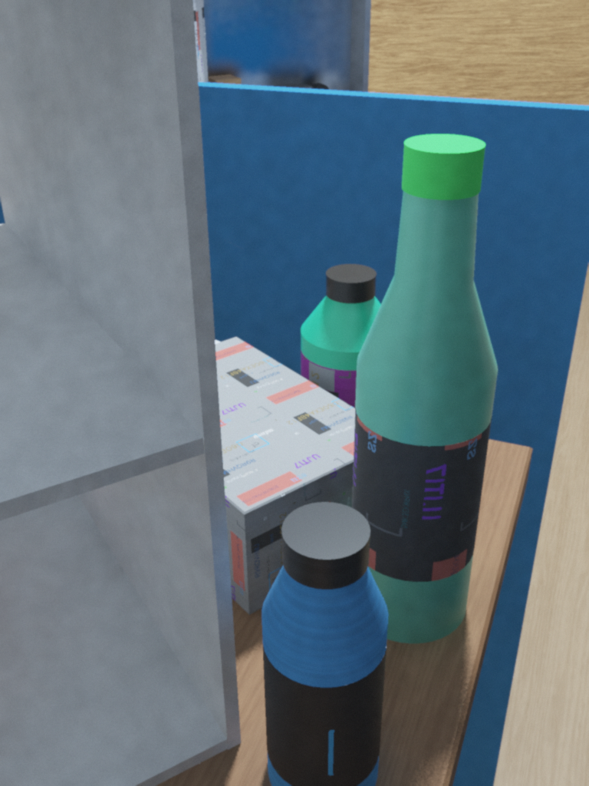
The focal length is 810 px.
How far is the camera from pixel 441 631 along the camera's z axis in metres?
0.40

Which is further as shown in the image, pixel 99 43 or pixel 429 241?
pixel 429 241

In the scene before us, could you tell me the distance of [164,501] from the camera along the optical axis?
1.075ft

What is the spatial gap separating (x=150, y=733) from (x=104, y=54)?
26.6 centimetres

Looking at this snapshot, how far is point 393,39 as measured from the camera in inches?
140.53

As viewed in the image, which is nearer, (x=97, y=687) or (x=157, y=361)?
(x=157, y=361)

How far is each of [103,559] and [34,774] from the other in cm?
12.8

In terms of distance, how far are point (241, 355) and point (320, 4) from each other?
128.2 centimetres

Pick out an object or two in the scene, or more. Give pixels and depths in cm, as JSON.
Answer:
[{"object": "bottle", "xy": [324, 652], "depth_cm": 27.4}]

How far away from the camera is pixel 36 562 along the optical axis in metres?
0.44

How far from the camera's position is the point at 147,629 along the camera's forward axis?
397 millimetres

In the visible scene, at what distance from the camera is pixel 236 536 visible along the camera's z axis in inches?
15.50

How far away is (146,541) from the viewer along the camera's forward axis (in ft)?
1.22

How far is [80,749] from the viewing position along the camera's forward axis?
0.34 metres

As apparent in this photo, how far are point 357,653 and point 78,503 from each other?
0.26 m

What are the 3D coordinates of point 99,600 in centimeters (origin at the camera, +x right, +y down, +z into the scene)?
(-9.9, 10.5, 41.3)

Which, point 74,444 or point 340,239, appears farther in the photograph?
point 340,239

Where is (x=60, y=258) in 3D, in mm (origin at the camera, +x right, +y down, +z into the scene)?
(-106, -61, 370)
